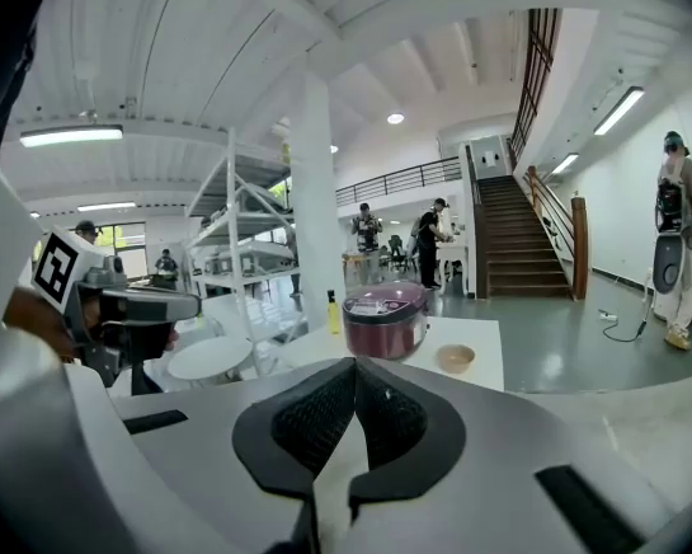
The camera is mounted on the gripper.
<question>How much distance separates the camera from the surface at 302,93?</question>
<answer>1.10m</answer>
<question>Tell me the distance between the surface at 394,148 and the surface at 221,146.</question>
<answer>6.48m</answer>
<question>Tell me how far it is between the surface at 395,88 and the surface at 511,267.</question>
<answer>6.37m</answer>
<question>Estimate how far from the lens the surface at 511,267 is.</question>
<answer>2.41m</answer>
